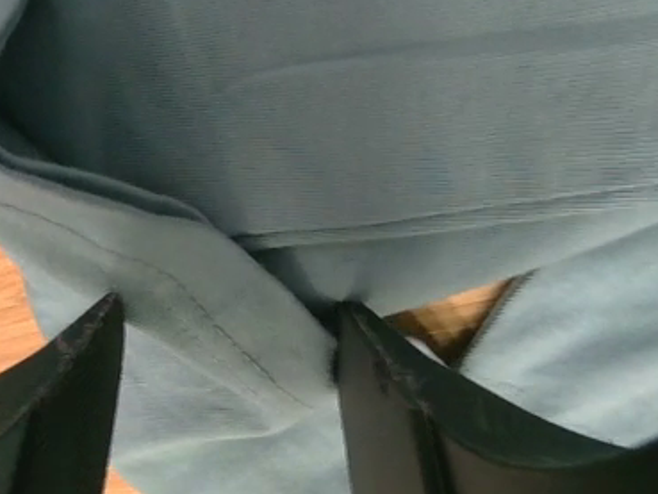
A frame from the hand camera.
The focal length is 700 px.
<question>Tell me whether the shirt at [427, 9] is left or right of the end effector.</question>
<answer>right</answer>
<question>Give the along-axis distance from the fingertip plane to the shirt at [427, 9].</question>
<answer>0.6 in</answer>
